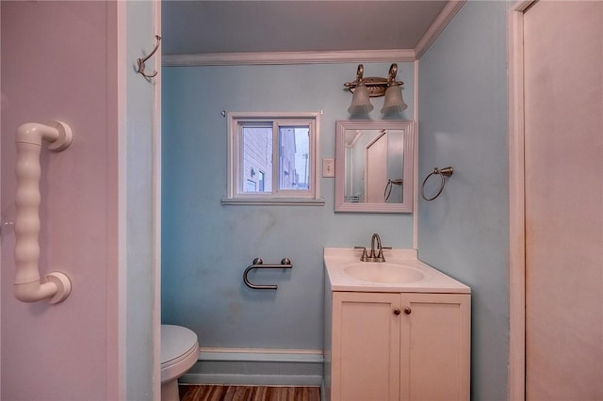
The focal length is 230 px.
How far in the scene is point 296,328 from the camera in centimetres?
153

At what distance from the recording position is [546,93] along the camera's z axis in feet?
2.29

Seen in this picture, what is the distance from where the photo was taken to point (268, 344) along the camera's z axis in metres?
1.53

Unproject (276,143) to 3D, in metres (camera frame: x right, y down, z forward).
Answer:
(-0.17, -0.39, 1.56)

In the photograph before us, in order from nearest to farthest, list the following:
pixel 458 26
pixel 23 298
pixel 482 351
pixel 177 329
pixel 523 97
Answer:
pixel 23 298
pixel 523 97
pixel 482 351
pixel 458 26
pixel 177 329

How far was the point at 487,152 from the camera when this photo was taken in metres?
0.91

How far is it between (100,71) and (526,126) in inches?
49.7

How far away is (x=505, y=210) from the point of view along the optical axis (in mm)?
820

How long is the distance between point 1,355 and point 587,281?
153 cm

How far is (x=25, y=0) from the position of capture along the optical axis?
0.55 meters

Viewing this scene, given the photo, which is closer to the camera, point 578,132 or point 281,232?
point 578,132

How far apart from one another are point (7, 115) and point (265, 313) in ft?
4.83

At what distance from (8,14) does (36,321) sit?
0.76 metres

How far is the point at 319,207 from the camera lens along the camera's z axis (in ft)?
5.05

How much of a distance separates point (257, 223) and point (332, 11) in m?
1.29

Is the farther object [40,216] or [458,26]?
[458,26]

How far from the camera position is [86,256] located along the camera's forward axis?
54 centimetres

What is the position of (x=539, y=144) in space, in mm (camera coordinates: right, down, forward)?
(764, -180, 726)

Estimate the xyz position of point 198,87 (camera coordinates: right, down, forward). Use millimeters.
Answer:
(-707, -778, 1550)

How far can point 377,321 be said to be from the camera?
96 centimetres

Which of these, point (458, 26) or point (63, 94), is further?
point (458, 26)

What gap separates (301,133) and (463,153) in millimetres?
956

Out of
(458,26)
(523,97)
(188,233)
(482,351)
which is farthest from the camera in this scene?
(188,233)
